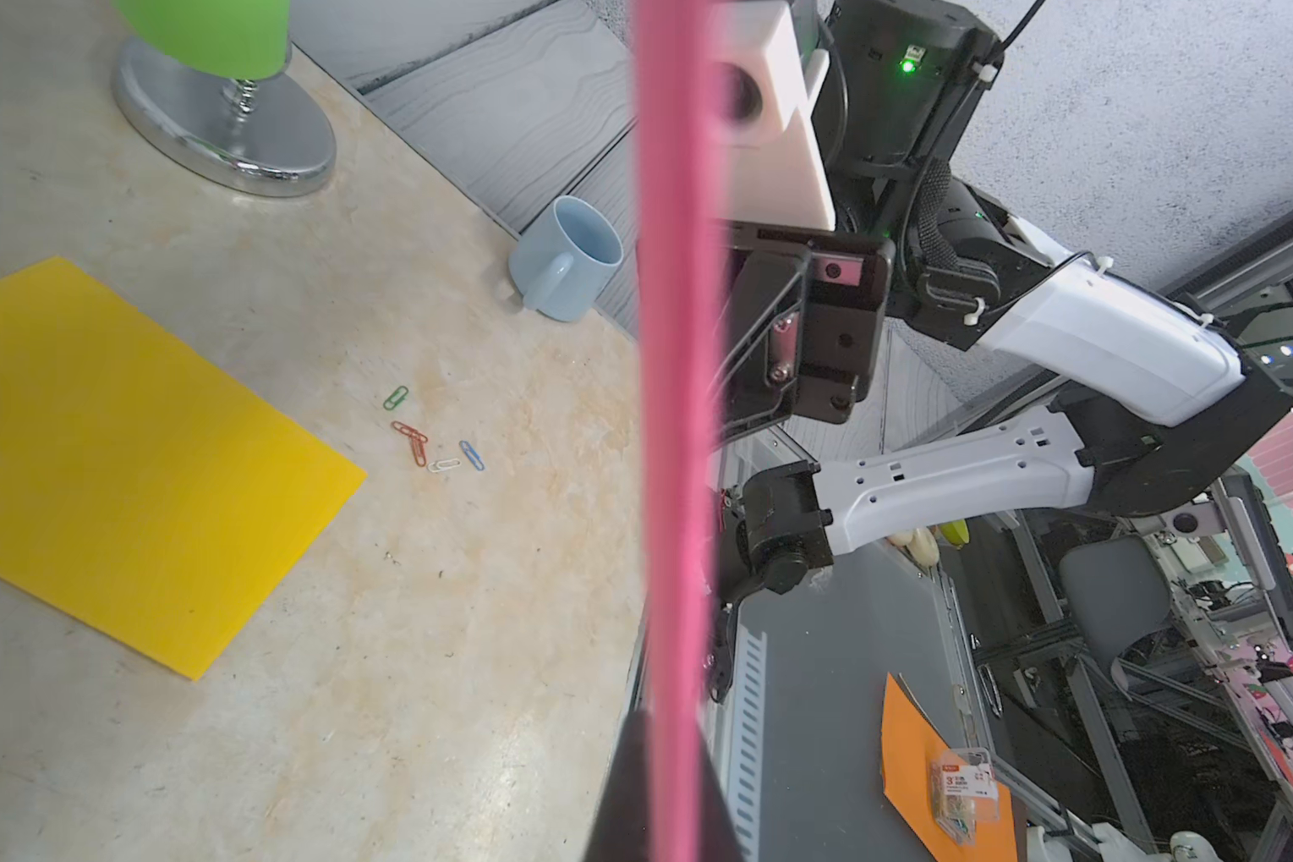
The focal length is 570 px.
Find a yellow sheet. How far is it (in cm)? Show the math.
Position in the image: (75, 461)
Opposite edges: (3, 578), (144, 315)
Size in the image = √((144 - 3)² + (578 - 315)²) = 298 px
True size ≈ 15.3 cm
Distance from the camera = focal length · true size / size in the image = 570 · 15.3 / 298 = 29.3 cm
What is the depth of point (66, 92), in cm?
38.7
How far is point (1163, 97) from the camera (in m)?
0.538
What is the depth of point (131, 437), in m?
0.312
